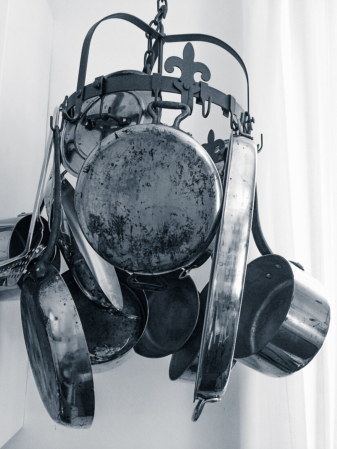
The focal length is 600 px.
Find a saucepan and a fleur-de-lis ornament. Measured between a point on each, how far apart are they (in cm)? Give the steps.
Saucepan: at (280, 313), depth ≈ 116.5 cm
Fleur-de-lis ornament: at (187, 73), depth ≈ 101.1 cm
Difference across the image ≈ 46.6 cm
Depth difference = 116.5 − 101.1 = 15.4 cm
Straight-line distance = √(difference across the image² + depth difference²) = √(46.6² + 15.4²) = 49.1 cm
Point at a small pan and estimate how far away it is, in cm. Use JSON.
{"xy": [56, 332], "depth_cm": 94.9}
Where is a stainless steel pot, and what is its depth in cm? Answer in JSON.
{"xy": [149, 197], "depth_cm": 94.7}
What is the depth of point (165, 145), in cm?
95.8
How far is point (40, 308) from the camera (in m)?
0.970
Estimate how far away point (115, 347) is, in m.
1.195
